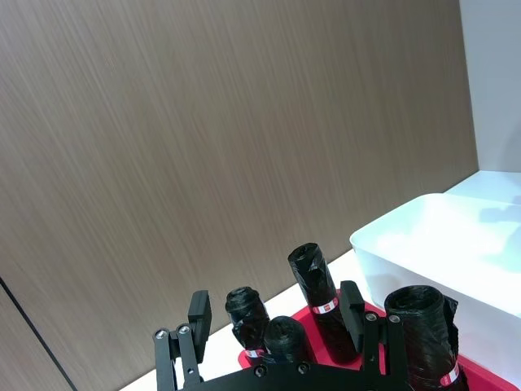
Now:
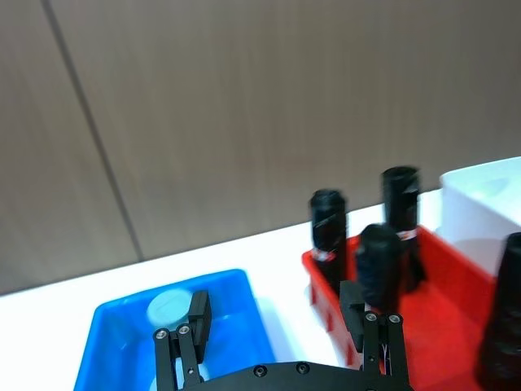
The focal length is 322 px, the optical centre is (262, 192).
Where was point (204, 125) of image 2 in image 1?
[123, 248]
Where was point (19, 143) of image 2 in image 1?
out of view
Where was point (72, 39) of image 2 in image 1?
out of view
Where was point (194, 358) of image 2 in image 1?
on the gripper
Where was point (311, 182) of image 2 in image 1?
[244, 271]
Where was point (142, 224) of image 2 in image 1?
[79, 365]
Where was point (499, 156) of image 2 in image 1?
[407, 197]
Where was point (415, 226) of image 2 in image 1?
[333, 296]
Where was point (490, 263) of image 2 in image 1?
hidden
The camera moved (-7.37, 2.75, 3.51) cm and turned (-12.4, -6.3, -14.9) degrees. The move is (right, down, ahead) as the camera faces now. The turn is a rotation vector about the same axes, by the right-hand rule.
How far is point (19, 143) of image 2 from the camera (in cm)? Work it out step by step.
Same point in image 1: out of view, so can't triangulate
Depth ≈ 41.7 cm
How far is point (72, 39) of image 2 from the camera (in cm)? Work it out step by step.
Same point in image 1: out of view, so can't triangulate
Depth ≈ 38.7 cm
